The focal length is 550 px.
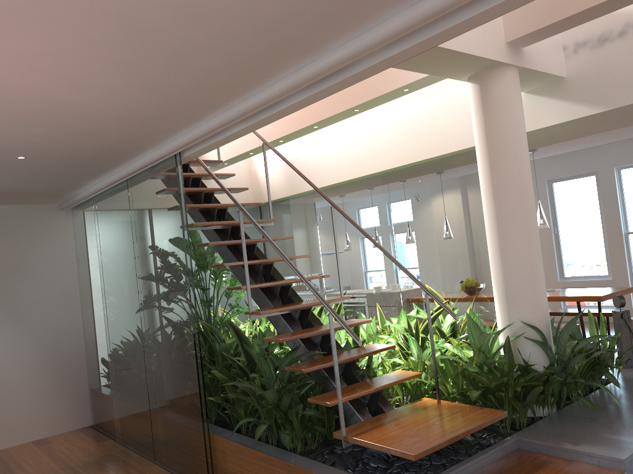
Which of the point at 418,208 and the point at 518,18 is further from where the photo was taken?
the point at 418,208

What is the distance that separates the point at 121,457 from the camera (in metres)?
4.60

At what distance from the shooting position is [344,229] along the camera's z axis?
20.1ft

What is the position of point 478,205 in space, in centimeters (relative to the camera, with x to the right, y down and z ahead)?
(140, -28, 476)

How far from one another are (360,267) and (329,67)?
3828 mm

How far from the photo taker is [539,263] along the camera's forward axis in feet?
11.5

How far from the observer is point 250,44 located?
2.15m

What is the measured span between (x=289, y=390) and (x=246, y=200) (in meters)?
4.18

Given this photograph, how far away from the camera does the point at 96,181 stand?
4691 mm

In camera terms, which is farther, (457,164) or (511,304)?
(457,164)

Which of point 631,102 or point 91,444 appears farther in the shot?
point 91,444

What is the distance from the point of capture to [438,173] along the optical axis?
5070mm

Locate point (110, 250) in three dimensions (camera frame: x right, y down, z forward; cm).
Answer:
(-182, 12, 485)

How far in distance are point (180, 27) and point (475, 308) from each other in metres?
3.74

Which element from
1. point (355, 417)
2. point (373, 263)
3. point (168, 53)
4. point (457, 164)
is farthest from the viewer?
point (373, 263)

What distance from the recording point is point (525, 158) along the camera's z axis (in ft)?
11.6

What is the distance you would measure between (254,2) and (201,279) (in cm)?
443

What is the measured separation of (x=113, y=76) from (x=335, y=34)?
962mm

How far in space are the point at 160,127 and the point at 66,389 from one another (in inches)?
145

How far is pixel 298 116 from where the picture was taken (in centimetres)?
517

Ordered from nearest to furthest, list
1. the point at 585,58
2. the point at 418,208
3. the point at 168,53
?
the point at 168,53, the point at 585,58, the point at 418,208

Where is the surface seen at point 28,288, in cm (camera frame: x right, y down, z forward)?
(-289, 52, 550)

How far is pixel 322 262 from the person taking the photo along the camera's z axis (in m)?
6.46
